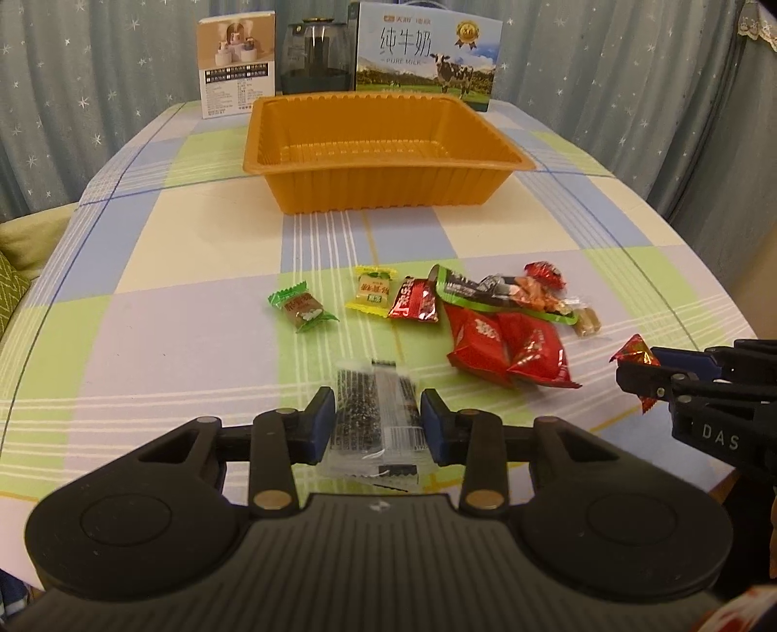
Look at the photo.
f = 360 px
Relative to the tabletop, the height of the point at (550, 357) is 3.2 cm.
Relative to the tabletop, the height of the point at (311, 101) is 6.3 cm.
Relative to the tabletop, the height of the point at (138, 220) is 0.0 cm.
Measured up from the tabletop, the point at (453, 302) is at 3.0 cm.
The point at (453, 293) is 3.4 cm above the tabletop.
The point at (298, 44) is 12.1 cm above the tabletop.
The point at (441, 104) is 6.0 cm above the tabletop.
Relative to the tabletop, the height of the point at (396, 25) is 15.8 cm.
